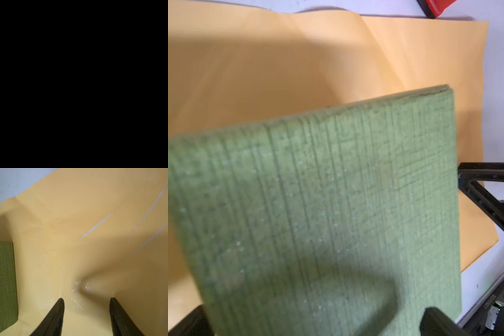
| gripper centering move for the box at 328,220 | 0.00 meters to the right / 0.05 meters up |
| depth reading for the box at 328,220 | 0.08 meters |
